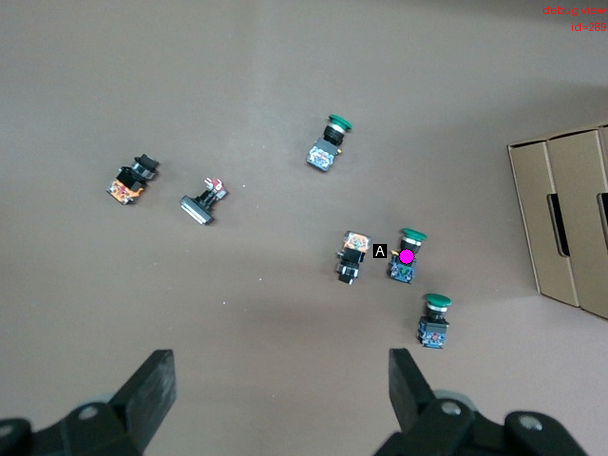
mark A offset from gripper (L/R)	Right 16.4 centimeters.
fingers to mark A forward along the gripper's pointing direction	38.6 centimeters.
